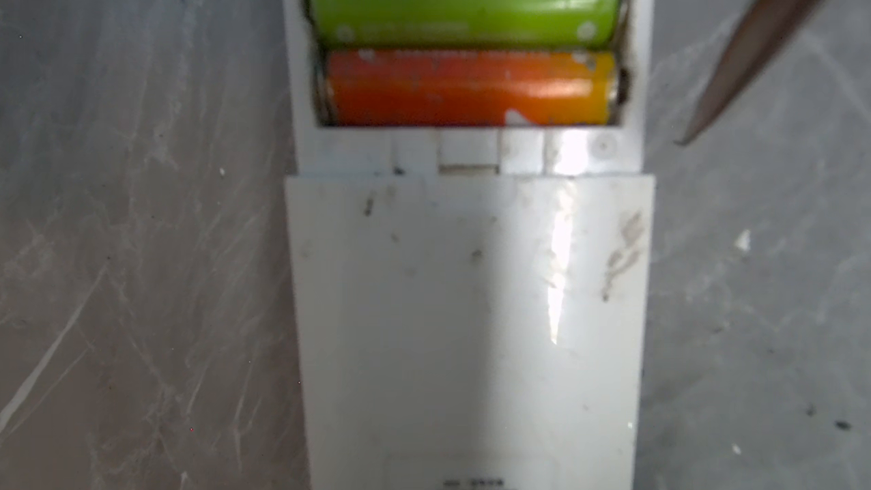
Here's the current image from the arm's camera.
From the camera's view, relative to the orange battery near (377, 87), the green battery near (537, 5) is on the right.
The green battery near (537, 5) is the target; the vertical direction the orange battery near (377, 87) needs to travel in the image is up.
